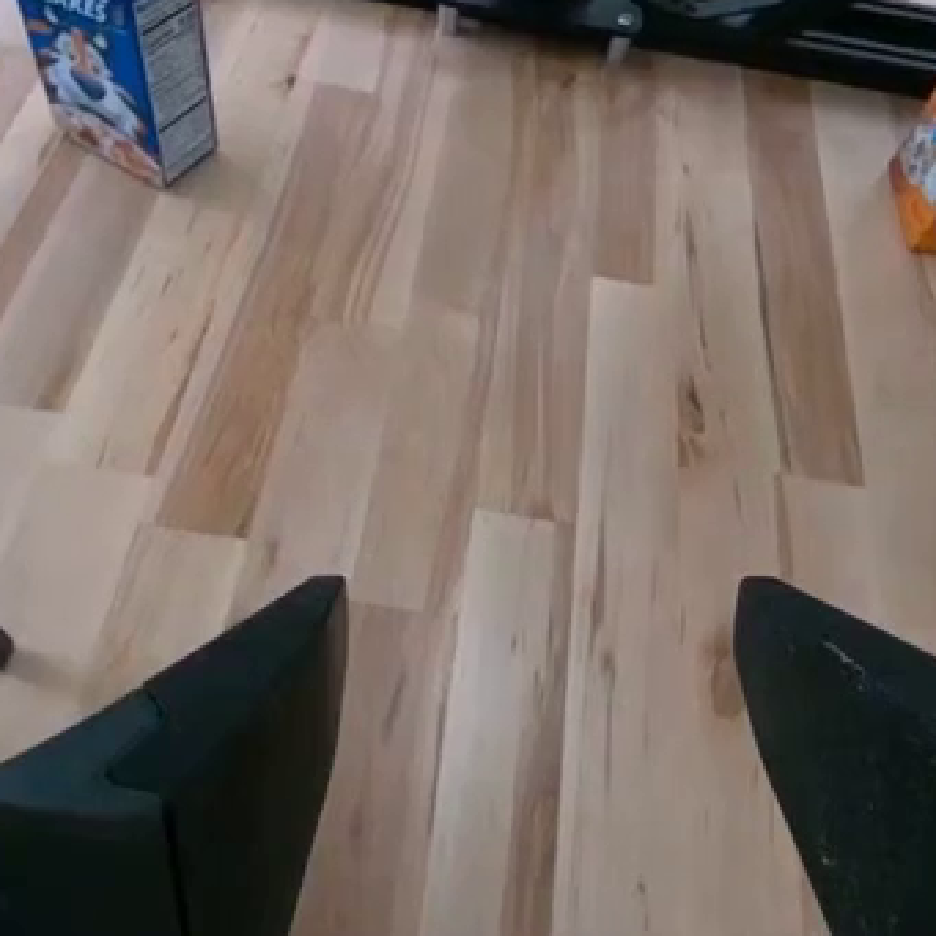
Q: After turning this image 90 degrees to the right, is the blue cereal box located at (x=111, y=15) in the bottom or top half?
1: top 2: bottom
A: 1: top
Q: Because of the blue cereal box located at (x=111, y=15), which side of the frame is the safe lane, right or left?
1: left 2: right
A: 2: right
